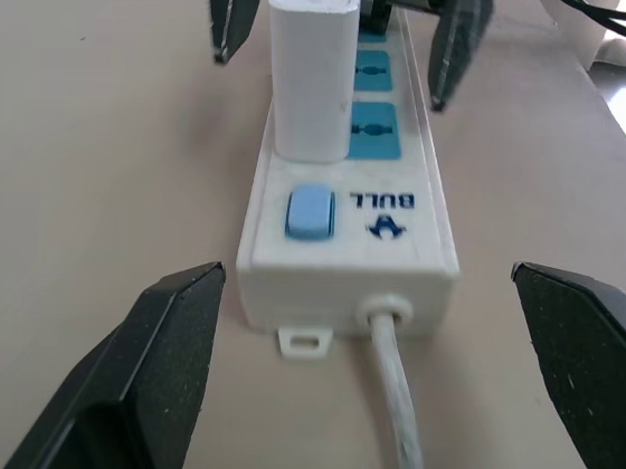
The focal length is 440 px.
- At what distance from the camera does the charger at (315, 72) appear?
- Roughly 0.118 meters.
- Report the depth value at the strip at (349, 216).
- It's 0.123 meters away.
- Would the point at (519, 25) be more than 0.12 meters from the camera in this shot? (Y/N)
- Y
